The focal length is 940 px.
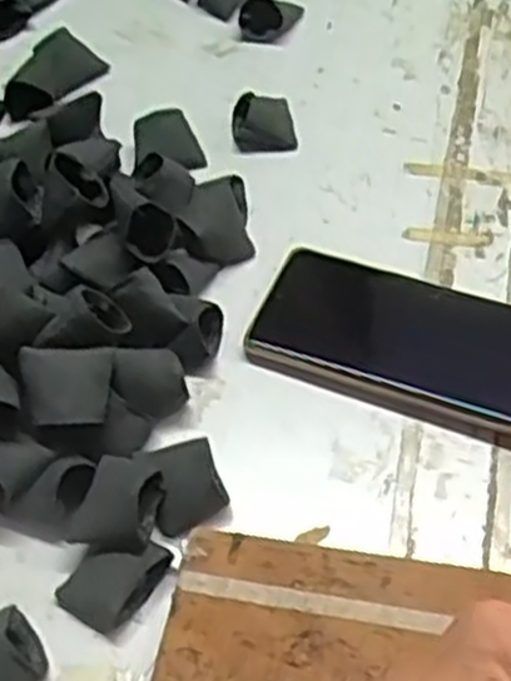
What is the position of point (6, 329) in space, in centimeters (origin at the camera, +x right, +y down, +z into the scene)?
(-11.6, -0.5, 45.3)

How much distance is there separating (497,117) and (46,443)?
1.165ft

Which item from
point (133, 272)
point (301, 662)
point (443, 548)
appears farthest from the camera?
point (133, 272)

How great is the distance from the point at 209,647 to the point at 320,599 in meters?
0.052

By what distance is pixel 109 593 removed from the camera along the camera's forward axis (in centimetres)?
42.4

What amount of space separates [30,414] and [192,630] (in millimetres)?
127

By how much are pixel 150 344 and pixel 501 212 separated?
0.226 meters

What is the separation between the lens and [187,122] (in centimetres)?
60.0

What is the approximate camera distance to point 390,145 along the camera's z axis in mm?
599

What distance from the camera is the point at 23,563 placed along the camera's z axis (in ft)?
1.463

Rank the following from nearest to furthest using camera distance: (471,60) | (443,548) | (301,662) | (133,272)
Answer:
(301,662) → (443,548) → (133,272) → (471,60)

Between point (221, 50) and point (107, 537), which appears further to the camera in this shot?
point (221, 50)

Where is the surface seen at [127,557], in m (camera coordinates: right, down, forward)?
(-0.058, 0.099, 0.430)

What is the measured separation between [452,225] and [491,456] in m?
0.160

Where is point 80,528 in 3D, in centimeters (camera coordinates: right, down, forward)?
(-7.9, 8.6, 43.4)

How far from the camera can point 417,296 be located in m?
0.519

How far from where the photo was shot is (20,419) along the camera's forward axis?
1.481ft

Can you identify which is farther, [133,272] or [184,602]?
[133,272]

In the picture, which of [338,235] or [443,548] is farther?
[338,235]

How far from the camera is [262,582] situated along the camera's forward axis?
41.7 cm

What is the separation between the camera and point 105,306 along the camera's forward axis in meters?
0.495

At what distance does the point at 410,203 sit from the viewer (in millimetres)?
568

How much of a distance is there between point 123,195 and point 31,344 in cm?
9.9
